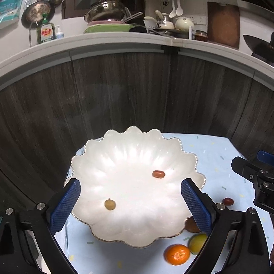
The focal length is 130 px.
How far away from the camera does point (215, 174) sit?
1.033 ft

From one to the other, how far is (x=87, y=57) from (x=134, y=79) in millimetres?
212

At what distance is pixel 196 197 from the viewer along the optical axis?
0.262ft

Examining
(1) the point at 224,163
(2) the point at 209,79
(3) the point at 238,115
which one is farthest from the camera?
(2) the point at 209,79

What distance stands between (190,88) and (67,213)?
0.608m

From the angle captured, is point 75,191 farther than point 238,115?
No

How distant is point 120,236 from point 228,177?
33.1 centimetres

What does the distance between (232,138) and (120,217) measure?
513 millimetres

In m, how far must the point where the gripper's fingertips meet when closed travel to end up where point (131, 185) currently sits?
0.178

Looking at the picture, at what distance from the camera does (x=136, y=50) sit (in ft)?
1.343

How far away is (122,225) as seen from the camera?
0.209 meters

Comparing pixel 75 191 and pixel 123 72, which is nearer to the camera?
pixel 75 191

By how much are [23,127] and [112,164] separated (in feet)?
1.024

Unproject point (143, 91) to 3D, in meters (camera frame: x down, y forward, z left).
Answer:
(-0.199, 0.542, -0.029)

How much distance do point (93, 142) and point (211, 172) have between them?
336 millimetres

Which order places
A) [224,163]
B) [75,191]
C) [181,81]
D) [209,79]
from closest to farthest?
[75,191]
[224,163]
[209,79]
[181,81]

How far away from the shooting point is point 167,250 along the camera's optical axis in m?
0.176

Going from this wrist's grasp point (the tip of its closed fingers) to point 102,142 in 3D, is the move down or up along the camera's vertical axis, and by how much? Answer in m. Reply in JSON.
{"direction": "up", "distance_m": 0.028}

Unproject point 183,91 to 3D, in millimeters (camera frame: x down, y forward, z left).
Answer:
(-216, 568, -220)

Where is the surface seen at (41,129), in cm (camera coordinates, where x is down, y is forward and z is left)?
(-3.0, 34.1, 31.0)

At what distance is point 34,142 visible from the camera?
1.112 feet

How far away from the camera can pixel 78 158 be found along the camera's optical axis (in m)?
0.270

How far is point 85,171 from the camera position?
27.4 cm

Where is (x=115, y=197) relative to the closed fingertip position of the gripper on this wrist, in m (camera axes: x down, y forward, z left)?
(0.094, 0.134, 0.040)

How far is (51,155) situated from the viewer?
41.2 centimetres

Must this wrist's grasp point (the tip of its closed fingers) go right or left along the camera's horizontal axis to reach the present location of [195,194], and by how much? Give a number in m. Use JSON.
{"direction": "right", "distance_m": 0.051}

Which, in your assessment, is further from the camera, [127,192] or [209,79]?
[209,79]
